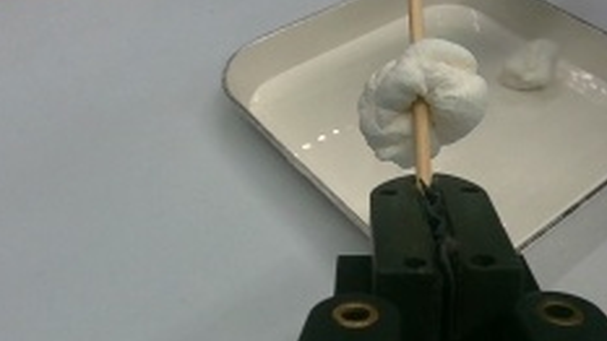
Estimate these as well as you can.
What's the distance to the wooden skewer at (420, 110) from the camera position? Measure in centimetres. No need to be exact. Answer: around 14 cm
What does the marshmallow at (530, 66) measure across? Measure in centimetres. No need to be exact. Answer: around 2 cm
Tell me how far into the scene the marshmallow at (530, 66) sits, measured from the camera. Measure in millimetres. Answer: around 257 mm
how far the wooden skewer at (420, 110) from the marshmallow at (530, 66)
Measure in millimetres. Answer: around 135 mm
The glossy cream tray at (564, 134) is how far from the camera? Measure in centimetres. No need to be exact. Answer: around 23 cm
